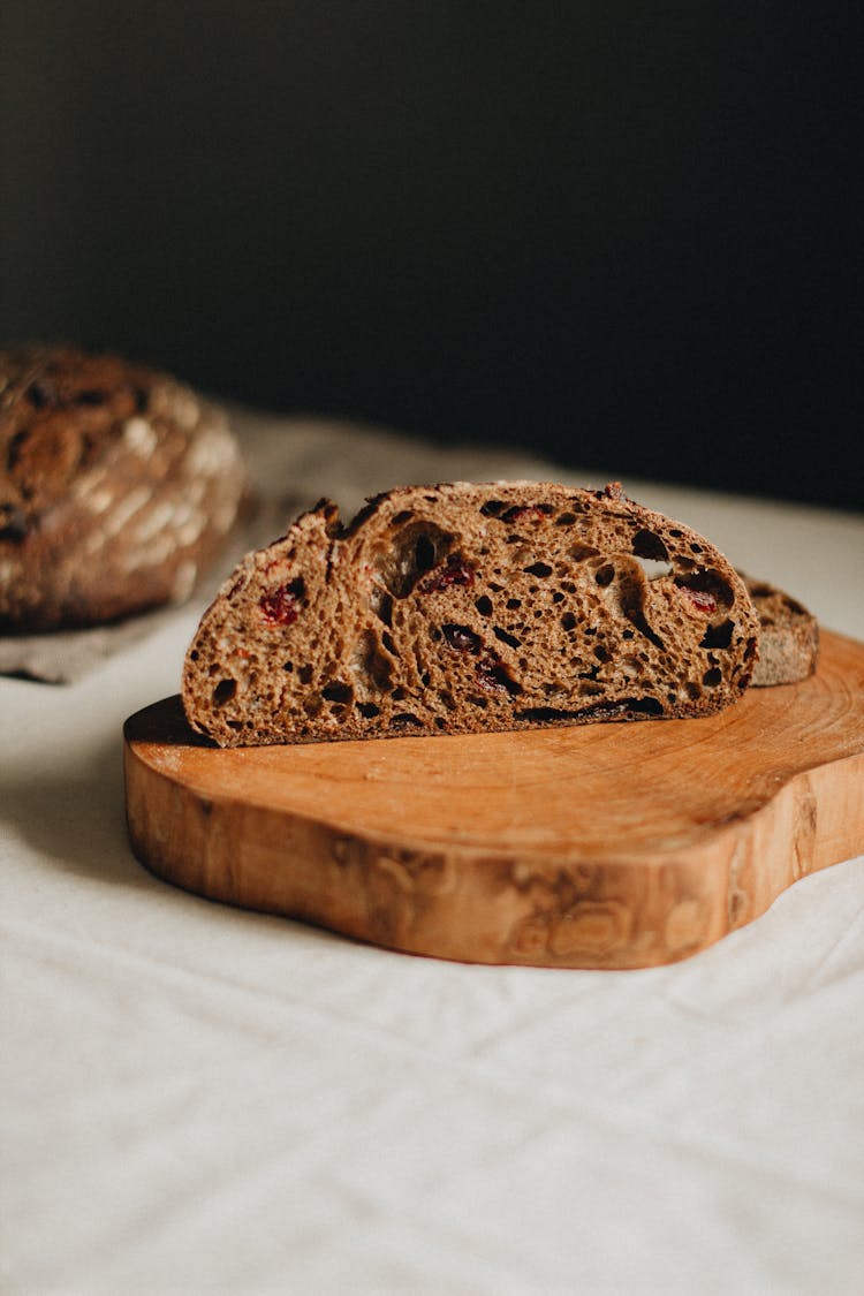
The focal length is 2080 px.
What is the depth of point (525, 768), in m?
0.560
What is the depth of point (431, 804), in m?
0.535
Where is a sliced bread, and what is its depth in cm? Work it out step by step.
Pixel: (781, 635)
Edge pixels: (766, 581), (793, 683)
Apparent span = sqrt((793 - 766)^2 + (683 - 581)^2) = 106 px
Physical span: about 3.2 cm
Distance from the camera = focal length * physical span / apparent span = 2080 * 3.2 / 106 = 62.8 cm
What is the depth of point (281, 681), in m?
0.575
